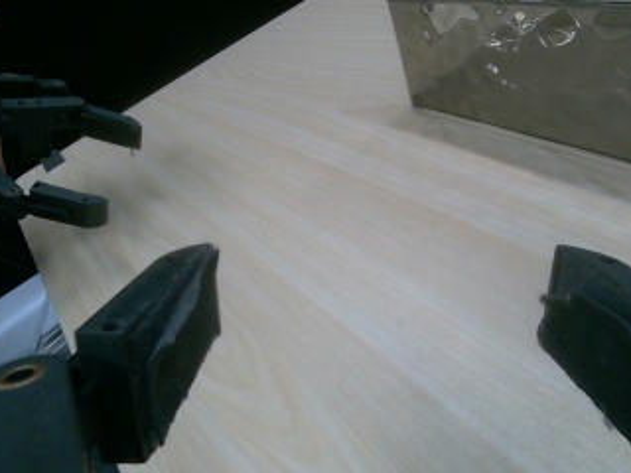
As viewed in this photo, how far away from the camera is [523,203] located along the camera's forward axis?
0.685ft

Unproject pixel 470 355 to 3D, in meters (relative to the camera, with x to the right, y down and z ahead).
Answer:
(0.062, 0.047, 0.167)

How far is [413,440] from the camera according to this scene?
0.502 ft

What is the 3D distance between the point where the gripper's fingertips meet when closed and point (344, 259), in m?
0.114

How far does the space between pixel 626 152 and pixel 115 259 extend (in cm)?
30.9

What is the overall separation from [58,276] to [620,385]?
0.334 meters

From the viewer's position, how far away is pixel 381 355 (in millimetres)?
180

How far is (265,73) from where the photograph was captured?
441mm

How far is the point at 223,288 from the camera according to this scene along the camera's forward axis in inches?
9.54

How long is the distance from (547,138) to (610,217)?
0.203ft

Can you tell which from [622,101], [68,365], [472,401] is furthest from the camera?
[622,101]

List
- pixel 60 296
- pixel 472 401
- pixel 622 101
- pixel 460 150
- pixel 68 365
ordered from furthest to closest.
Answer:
pixel 60 296
pixel 460 150
pixel 622 101
pixel 472 401
pixel 68 365

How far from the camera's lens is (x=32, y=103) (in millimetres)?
294

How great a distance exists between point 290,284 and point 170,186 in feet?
0.554

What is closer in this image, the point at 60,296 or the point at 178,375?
the point at 178,375

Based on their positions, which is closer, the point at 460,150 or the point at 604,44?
the point at 604,44

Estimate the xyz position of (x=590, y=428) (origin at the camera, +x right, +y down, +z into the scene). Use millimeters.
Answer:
(91, 63, 135)

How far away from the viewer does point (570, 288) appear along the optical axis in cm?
8.4

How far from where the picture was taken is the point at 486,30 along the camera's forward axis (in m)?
0.213

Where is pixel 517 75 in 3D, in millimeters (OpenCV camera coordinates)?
(105, -84, 216)

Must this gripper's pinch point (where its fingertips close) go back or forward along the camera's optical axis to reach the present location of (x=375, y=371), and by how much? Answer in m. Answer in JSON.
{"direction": "forward", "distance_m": 0.065}

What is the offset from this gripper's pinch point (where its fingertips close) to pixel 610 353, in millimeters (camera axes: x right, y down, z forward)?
(36, 14, -40)

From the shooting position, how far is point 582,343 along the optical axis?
0.079 metres

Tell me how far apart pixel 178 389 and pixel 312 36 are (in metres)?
0.466

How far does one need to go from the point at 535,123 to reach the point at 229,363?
0.668 ft

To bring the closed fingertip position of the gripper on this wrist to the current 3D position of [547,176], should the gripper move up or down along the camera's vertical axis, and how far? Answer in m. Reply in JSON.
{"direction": "up", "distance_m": 0.038}

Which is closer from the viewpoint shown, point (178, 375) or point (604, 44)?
point (178, 375)
